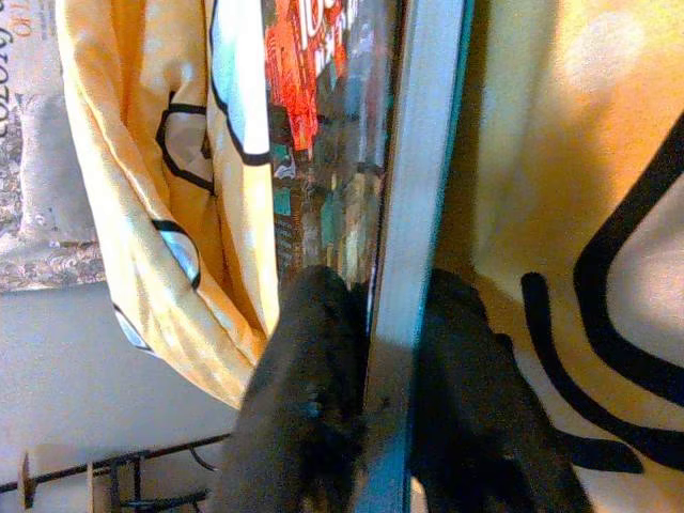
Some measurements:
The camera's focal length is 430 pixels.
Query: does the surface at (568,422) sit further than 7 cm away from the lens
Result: Yep
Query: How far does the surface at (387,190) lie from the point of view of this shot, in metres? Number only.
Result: 0.069
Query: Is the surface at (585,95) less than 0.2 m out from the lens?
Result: Yep
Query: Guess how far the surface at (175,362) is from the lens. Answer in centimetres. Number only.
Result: 25.9
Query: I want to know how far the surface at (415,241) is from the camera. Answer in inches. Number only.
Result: 2.8
